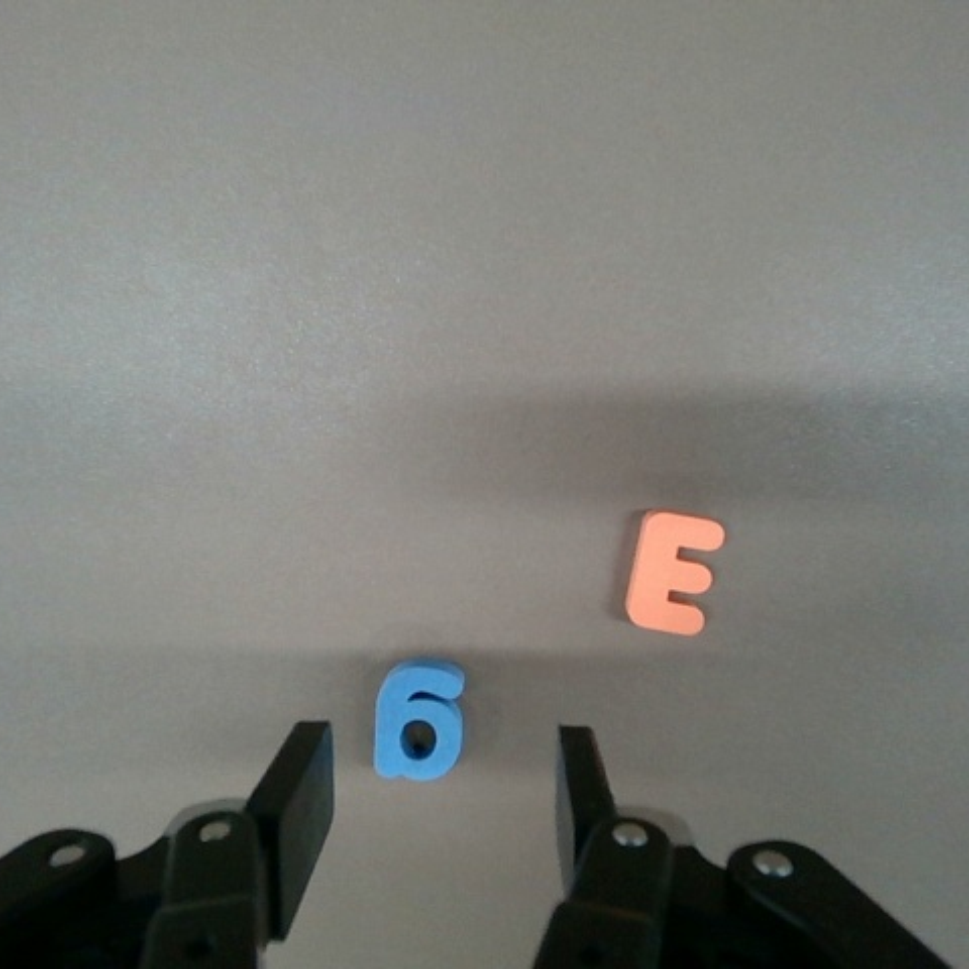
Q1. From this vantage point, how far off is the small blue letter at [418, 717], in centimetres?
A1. Roughly 21.3 cm.

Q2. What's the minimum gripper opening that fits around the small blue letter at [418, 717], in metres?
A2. Roughly 0.023 m.

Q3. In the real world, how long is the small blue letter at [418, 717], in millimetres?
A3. Roughly 34 mm.

